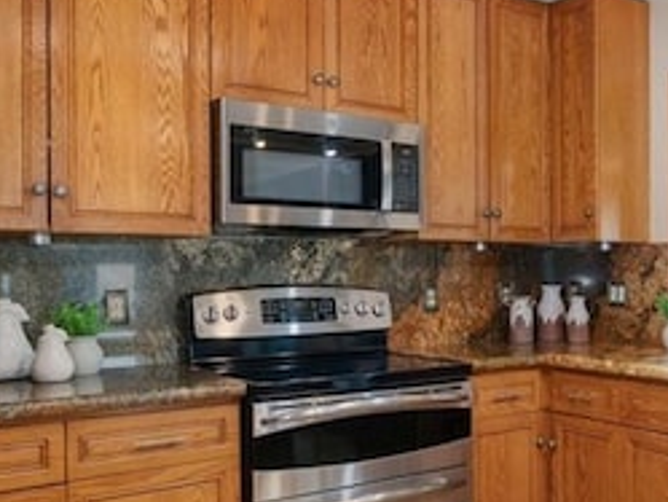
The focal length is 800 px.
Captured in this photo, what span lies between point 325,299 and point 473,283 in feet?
2.52

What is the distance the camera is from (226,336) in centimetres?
293

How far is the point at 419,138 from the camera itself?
298cm

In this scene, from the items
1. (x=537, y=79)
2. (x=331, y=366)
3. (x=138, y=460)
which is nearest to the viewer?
(x=138, y=460)

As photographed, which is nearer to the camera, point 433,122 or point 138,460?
point 138,460

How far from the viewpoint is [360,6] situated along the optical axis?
296cm

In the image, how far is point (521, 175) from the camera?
10.7 feet

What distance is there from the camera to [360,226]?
2849 mm

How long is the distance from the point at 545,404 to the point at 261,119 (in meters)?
1.43

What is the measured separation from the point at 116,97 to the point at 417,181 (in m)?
1.01

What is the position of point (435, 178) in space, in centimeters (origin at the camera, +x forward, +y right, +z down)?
(308, 40, -28)

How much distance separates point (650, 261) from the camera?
3.25m

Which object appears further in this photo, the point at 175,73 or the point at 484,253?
the point at 484,253

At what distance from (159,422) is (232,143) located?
0.89m

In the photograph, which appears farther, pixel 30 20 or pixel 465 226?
pixel 465 226

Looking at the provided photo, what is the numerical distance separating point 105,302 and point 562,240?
174cm

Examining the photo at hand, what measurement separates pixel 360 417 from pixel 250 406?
0.33 meters

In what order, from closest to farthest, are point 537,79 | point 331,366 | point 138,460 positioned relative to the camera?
point 138,460 < point 331,366 < point 537,79

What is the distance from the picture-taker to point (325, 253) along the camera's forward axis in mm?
3242

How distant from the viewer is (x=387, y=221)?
9.50ft

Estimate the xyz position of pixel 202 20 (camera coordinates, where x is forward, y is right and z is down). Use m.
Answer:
(2.71, -0.38, -0.72)

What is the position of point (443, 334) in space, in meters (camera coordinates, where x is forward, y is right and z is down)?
(3.45, 0.49, 0.36)

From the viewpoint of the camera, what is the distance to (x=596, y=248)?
352 cm
